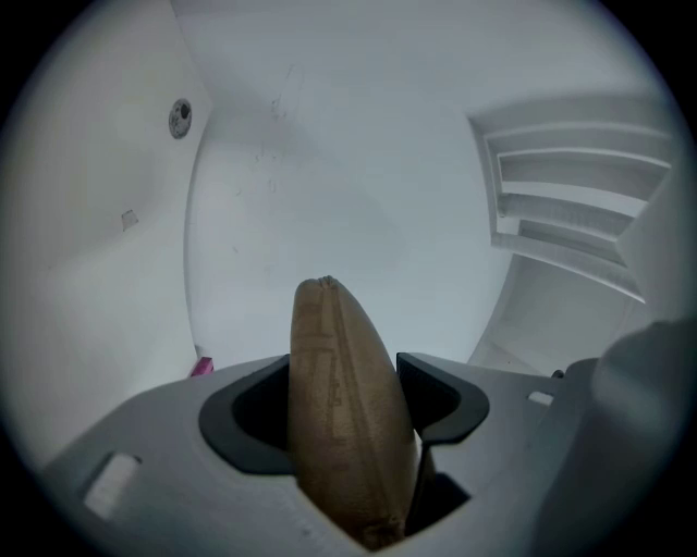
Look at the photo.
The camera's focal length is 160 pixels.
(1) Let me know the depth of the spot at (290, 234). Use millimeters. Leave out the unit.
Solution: 381
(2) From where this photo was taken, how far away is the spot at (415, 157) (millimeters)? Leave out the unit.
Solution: 444
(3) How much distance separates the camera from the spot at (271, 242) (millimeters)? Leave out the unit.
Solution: 369
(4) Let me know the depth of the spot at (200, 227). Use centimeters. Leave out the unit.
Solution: 29.1
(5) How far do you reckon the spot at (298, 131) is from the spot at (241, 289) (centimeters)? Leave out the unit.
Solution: 41.5
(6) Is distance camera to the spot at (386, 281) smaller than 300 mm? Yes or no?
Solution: No.
